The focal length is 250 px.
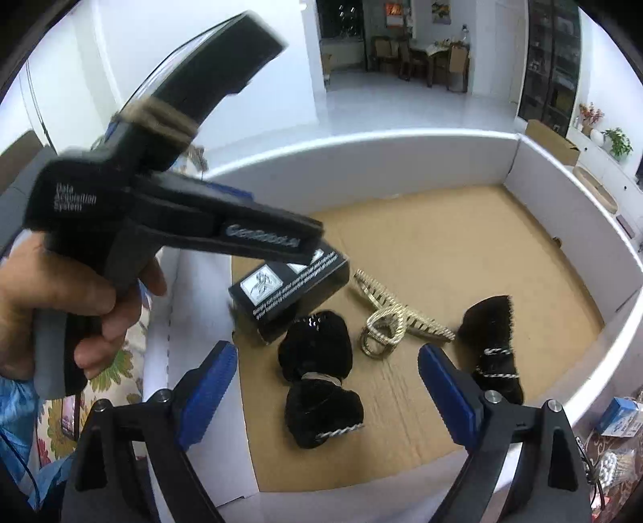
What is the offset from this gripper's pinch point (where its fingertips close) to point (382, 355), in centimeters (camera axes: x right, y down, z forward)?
(4.6, 3.1, 6.9)

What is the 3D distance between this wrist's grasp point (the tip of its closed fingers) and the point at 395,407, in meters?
0.094

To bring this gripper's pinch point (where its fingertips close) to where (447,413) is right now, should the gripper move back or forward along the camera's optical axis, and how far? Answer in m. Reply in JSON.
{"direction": "back", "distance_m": 0.051}

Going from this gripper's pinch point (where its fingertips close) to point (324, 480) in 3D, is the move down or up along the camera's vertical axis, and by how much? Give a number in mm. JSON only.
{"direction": "down", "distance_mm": 117}

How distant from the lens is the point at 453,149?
0.280 meters

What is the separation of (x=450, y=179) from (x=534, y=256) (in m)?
0.166

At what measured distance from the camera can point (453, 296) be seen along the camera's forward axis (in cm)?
22.4

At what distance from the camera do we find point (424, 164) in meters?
0.293

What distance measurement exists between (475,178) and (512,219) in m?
0.092

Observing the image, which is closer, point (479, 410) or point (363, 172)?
point (479, 410)

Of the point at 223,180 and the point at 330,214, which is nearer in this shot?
the point at 223,180

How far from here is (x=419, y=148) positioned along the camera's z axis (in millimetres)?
274

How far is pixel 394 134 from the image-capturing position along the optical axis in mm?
255

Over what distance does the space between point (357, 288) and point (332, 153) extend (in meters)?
0.155

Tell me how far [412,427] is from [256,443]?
12.4 cm

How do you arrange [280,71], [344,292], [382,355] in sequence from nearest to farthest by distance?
[382,355] → [344,292] → [280,71]

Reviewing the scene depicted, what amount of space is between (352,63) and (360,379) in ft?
15.166

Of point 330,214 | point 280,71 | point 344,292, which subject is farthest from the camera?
point 280,71

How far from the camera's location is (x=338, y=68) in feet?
10.094

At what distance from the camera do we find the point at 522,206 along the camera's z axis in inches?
11.33

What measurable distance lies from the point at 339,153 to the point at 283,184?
0.075 meters

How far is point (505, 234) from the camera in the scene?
25.7 centimetres

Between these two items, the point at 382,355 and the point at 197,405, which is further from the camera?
the point at 382,355

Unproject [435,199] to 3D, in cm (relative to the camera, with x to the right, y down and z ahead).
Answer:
(15.0, -10.4, 30.8)

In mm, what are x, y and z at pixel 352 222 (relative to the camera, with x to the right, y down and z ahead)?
(32, -63, 296)

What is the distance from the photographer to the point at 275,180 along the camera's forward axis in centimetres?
26.9

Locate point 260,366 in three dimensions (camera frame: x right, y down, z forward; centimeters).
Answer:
(-5.9, 8.1, 20.4)
